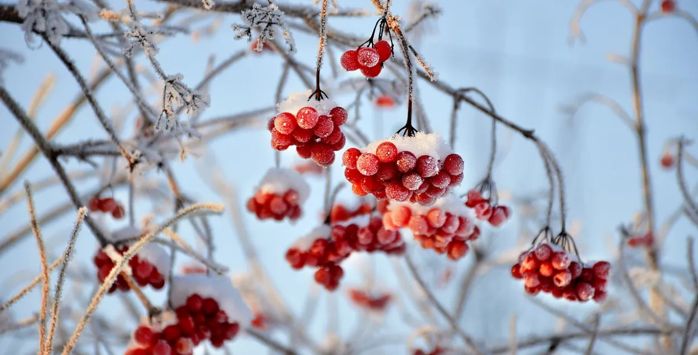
> Depth to the point at x=176, y=286, please. Give it in m. A rough figure will do. Just the number.
0.39
> Which sits closer to the camera, the point at x=200, y=301 or the clump of snow seen at x=416, y=145, in this frame?
clump of snow seen at x=416, y=145
> Give the 3D distance separating the clump of snow seen at x=416, y=145 and the point at x=554, y=256. Give it in m. A rough figure will do. Just the number.
0.12
> whats closer to the camera the cluster of red berries hanging seen at x=405, y=168 or the point at x=582, y=289
cluster of red berries hanging seen at x=405, y=168
> The point at x=554, y=256 — depth in m? A rough figure will do. Just the number.
0.34
> What's the length of the vector from the point at x=200, y=301 to the cluster of red berries hanging seen at x=405, y=168 in m? A rough figure will do. Just the number.
0.17
> distance from the point at x=582, y=289 to the point at x=176, y=286 in m? A rough figure will do. Just the number.
0.23
